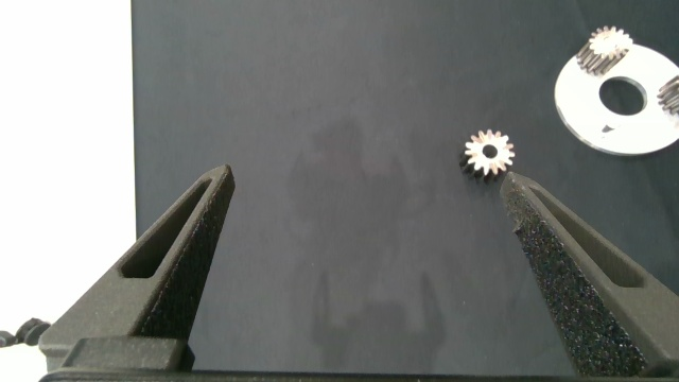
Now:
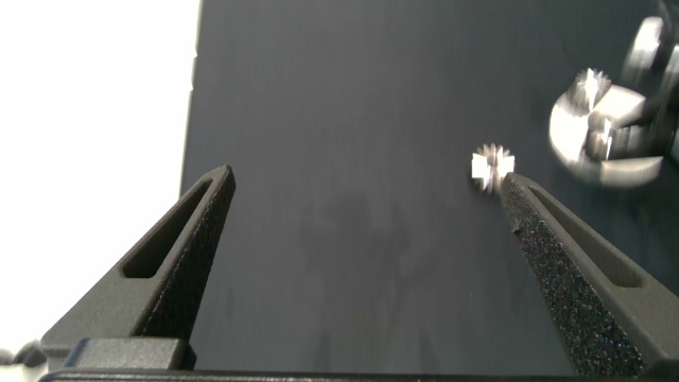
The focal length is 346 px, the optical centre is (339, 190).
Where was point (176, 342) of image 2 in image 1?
on the gripper
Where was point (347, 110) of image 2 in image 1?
[320, 87]
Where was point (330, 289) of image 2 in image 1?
[311, 302]
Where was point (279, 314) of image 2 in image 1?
[258, 332]
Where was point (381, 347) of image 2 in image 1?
[368, 363]
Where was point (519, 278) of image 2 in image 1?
[515, 281]
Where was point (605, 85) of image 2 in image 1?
[624, 47]
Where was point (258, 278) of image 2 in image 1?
[232, 293]
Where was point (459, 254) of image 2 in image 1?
[451, 257]
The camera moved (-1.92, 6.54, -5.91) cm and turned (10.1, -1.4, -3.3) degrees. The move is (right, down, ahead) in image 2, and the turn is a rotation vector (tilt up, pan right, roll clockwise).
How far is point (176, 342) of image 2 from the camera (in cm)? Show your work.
Same point in image 1: it moves with the camera, so can't triangulate
Depth by eye ≈ 6.4 cm
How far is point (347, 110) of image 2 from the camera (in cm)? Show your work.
Same point in image 1: (320, 87)
Lens distortion: small
With the camera's turn undone = (320, 87) rotated by (-10.1, 1.4, 3.3) degrees = (333, 150)
Shift in y = 150 - 110 = 40 px
Pixels from centre = 150 - 190 = -40 px
Depth = (focal length · move down - pixels from centre · move ahead) / shift = (346 · 6.54 - (-40) · (-5.91)) / 40 = (2262.84 - 236.4) / 40 = 2026.44 / 40 = 50.7 cm
